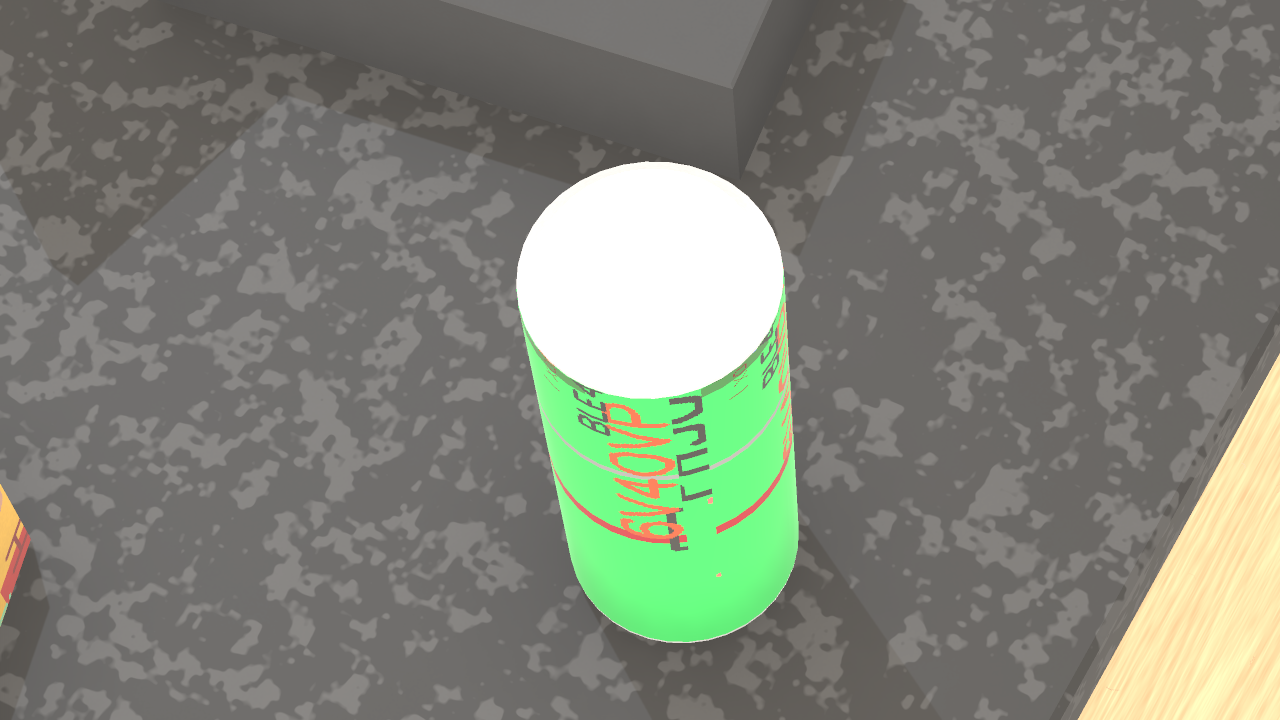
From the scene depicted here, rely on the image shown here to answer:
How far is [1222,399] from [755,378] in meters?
0.167

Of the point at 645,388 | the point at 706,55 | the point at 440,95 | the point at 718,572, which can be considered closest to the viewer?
the point at 645,388

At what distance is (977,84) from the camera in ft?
2.720

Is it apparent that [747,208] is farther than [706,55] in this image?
No

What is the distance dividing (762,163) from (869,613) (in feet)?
0.402

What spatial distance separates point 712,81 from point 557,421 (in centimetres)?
13.2

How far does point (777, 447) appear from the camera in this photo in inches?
27.66

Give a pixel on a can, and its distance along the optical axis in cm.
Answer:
[665, 396], 65.0 cm

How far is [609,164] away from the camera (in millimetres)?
825

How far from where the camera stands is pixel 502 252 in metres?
0.816

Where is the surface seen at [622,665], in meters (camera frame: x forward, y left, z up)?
(0.765, 0.004, -0.070)

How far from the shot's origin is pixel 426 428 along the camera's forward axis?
2.610 feet

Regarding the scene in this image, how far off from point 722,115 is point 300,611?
0.154m

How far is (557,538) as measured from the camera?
2.560ft

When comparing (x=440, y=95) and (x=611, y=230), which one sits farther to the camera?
(x=440, y=95)

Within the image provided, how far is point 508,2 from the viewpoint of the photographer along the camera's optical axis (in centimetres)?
79.6

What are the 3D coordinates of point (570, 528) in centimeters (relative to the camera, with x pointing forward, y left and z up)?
(73.9, 1.5, -3.7)

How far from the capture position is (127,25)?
33.61 inches
